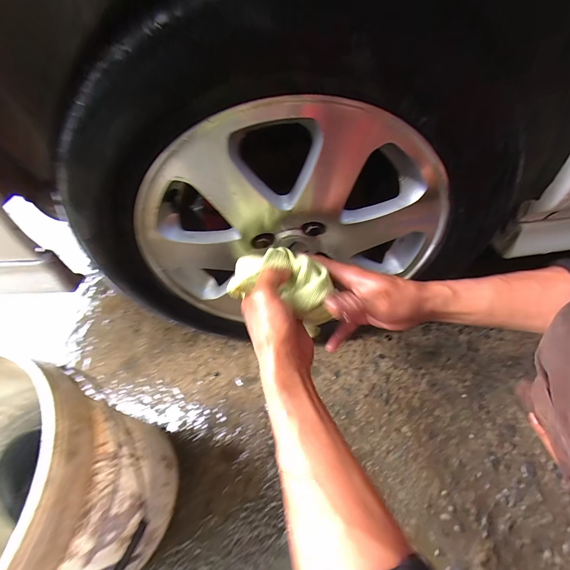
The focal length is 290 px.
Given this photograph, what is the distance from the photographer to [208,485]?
51.1 centimetres

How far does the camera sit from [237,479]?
51.0cm

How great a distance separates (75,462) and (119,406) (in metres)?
0.367

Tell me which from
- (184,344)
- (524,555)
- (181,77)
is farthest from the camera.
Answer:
(184,344)

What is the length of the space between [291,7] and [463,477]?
63.5 centimetres

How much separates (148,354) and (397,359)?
0.565 meters

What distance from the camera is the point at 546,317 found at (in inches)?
12.01

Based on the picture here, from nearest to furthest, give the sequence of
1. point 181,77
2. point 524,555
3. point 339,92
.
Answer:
point 339,92, point 181,77, point 524,555

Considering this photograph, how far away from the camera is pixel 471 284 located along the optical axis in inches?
12.54

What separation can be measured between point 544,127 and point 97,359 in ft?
3.040

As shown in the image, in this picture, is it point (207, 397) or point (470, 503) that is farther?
point (207, 397)

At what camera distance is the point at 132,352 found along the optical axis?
0.694 metres

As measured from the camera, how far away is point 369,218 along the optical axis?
0.363 m

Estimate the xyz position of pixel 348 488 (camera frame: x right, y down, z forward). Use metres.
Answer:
(0.046, 0.147, 0.208)

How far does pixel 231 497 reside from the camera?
19.53 inches

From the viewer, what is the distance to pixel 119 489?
0.355 meters

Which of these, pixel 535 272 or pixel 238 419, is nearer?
pixel 535 272

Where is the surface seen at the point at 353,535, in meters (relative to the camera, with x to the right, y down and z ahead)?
(0.044, 0.161, 0.184)

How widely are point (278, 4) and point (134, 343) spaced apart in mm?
711

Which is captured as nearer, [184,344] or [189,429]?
[189,429]

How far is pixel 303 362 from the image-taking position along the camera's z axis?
10.89 inches

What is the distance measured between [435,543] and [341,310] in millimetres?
428

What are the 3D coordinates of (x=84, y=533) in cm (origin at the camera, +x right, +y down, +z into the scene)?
(-21.0, 26.0, 30.1)
